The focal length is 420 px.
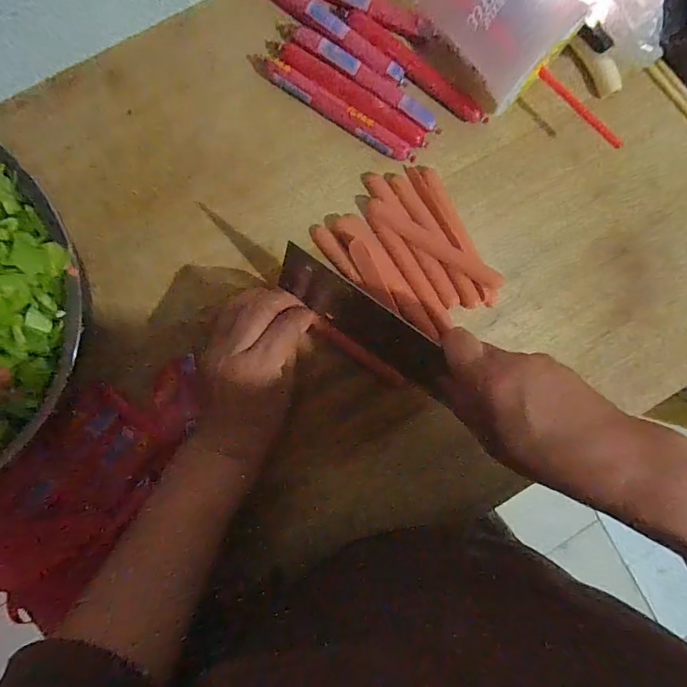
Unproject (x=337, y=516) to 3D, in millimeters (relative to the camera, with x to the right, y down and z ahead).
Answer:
(-5, 135, 331)

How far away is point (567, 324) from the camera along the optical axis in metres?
0.384

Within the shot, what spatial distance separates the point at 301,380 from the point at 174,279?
0.133 metres

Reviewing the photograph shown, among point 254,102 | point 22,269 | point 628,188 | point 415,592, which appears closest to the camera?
point 22,269

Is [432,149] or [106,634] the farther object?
[432,149]

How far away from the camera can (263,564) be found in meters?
0.313

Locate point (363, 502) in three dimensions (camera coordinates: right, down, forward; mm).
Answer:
(16, 125, 335)

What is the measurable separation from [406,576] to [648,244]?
0.360 m

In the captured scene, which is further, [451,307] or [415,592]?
[451,307]

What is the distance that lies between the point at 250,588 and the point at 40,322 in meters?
0.225

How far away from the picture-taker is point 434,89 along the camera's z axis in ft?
1.149

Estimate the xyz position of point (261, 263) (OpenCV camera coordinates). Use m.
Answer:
(-0.068, -0.066, 0.354)

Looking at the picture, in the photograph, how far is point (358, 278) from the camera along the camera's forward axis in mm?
351

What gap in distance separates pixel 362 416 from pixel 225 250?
178 mm

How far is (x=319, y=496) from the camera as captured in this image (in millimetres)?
335

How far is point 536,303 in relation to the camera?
38.2 centimetres

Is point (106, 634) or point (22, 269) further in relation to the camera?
point (106, 634)

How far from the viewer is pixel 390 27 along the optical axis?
0.346 meters

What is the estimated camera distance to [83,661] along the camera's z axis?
9.88 inches

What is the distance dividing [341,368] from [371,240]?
111mm

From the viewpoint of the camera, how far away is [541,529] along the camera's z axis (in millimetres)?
585

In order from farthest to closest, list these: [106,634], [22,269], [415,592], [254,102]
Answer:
[254,102] > [415,592] > [106,634] > [22,269]

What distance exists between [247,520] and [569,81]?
46.3 centimetres
